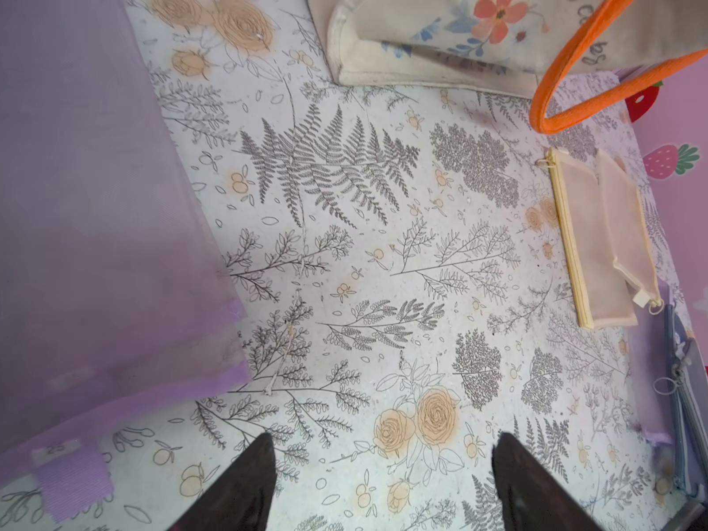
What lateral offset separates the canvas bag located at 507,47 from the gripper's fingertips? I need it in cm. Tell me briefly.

Estimate: 10.1 centimeters right.

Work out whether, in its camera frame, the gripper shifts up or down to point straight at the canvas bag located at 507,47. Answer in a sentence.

It has to go up to point at the canvas bag located at 507,47.

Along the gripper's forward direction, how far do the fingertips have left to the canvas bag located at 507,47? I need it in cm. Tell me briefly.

Still 24.8 centimeters.

